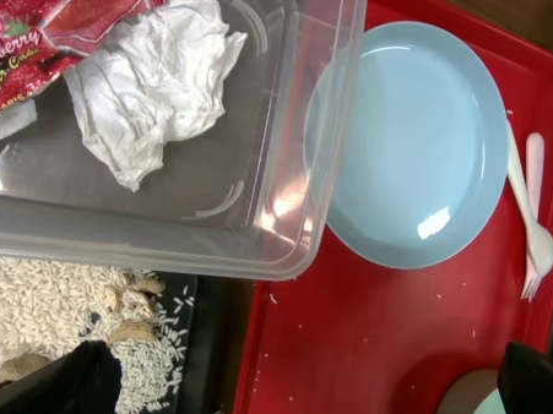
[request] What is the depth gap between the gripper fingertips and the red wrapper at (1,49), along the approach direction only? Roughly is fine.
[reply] 14 centimeters along the approach axis.
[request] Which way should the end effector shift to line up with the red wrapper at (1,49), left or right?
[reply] Confirmed: left.
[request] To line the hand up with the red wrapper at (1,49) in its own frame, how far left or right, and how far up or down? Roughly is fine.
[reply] Move the gripper 15 centimeters left and 6 centimeters up.
